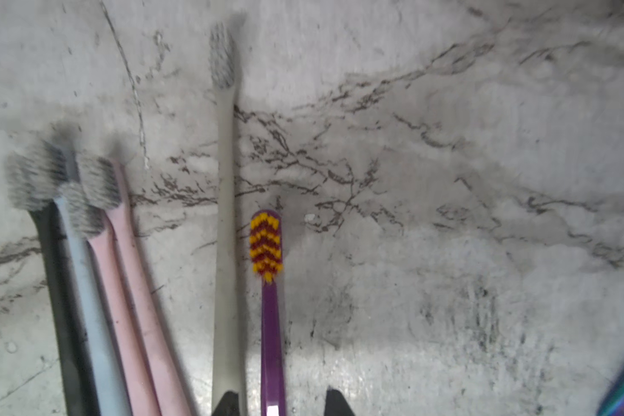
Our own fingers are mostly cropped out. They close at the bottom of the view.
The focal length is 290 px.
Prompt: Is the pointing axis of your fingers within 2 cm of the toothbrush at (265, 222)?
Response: No

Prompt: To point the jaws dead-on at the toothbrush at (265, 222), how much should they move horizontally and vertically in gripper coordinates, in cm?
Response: 0.8 cm left, 4.3 cm up

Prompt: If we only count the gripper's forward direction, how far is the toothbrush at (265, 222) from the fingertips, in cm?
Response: 5.1 cm

